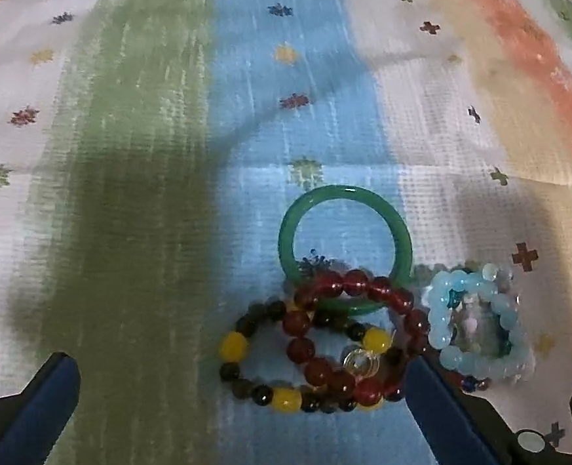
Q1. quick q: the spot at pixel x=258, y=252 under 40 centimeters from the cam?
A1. yes

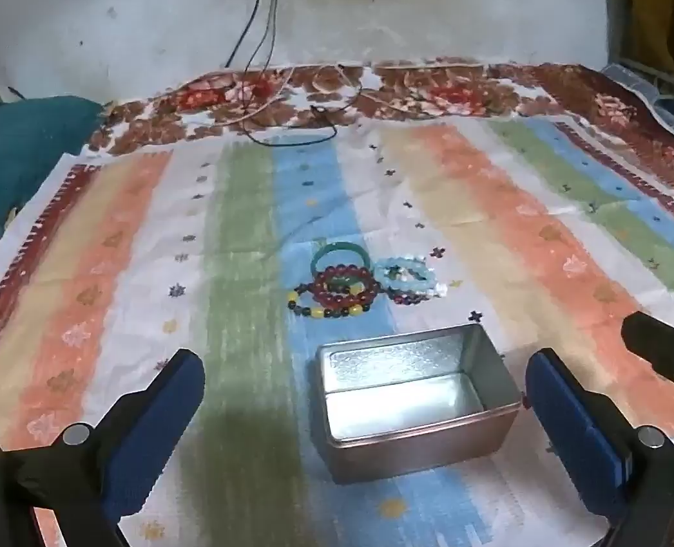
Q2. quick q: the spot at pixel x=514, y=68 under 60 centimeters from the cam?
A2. no

